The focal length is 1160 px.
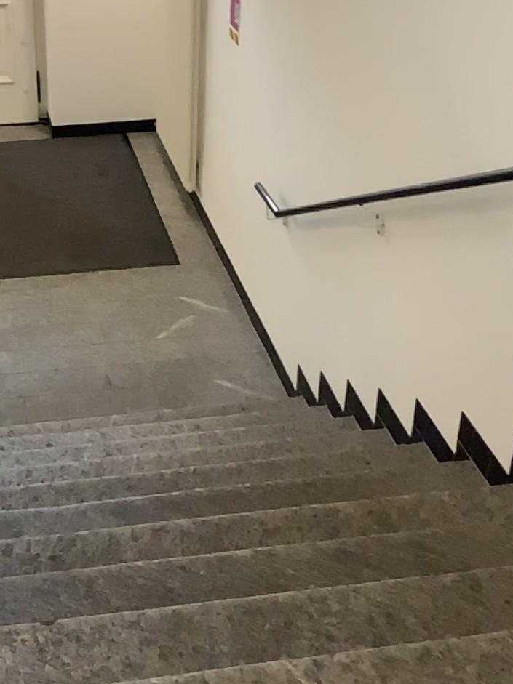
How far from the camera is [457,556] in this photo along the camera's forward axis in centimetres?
254

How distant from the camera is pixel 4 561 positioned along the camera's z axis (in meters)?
2.62

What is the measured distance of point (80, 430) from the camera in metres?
4.43

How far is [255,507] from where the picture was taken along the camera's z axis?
3125 mm

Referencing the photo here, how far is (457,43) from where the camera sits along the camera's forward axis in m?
3.31

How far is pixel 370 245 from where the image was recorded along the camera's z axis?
4229 millimetres

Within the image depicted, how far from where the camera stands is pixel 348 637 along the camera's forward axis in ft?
6.75

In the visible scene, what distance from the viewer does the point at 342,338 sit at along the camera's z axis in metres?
4.60

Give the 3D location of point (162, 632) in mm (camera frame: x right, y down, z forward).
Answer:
(-169, 513, 2114)

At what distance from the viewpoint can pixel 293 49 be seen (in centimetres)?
488
